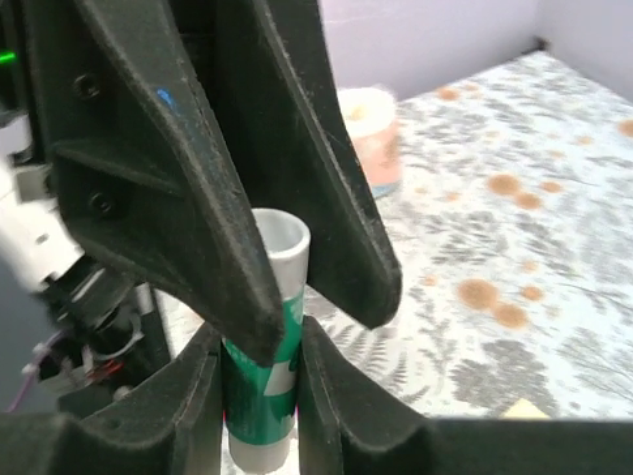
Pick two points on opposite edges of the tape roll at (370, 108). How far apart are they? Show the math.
Actual size ≈ 13.5 cm
Opposite edges: (363, 87), (392, 189)
Size in pixels = √((392 − 363)² + (189 − 87)²) = 106 px
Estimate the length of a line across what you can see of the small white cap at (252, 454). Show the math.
Actual size ≈ 1.5 cm
Opposite edges: (231, 455), (287, 453)
Size in pixels = √((287 − 231)² + (455 − 453)²) = 56 px
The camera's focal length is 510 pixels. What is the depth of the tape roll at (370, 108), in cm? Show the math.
Depth = focal length × actual size ÷ size in pixels = 510 × 13.5 ÷ 106 = 65.0 cm
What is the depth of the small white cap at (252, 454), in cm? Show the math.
Depth = focal length × actual size ÷ size in pixels = 510 × 1.5 ÷ 56 = 13.7 cm
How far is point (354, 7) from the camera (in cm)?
74.0
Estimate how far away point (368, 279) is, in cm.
9.4
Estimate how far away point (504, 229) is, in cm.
60.4
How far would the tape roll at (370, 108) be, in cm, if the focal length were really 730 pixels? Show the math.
Depth = focal length × actual size ÷ size in pixels = 730 × 13.5 ÷ 106 = 93.0 cm
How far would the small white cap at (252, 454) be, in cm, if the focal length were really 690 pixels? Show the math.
Depth = focal length × actual size ÷ size in pixels = 690 × 1.5 ÷ 56 = 18.5 cm
